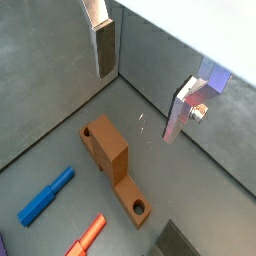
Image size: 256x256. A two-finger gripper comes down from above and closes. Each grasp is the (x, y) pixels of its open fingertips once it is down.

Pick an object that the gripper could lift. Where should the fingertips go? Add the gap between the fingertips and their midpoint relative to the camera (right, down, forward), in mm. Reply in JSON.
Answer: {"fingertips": [[38, 186], [54, 214]], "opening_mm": 55, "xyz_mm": [-141, 95, 280]}

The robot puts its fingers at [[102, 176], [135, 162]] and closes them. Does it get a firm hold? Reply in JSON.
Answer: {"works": true}

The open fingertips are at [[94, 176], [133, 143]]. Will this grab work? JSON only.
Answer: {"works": true}

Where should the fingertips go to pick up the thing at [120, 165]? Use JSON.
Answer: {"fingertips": [[85, 155], [136, 153]]}

